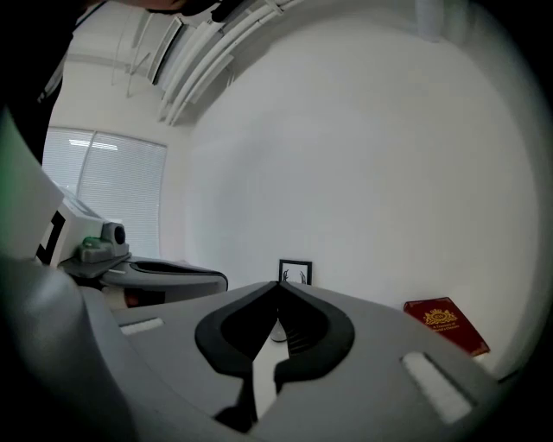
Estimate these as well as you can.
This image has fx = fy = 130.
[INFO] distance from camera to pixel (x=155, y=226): 55.5 inches.
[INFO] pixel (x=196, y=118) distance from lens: 62.6 inches.
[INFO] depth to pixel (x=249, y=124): 30.6 inches.
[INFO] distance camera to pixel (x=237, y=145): 33.2 inches.
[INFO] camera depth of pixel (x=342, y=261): 17.8 inches.
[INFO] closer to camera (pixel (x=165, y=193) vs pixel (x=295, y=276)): Pixel (x=295, y=276).
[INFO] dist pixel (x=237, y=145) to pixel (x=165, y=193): 58.0 inches.
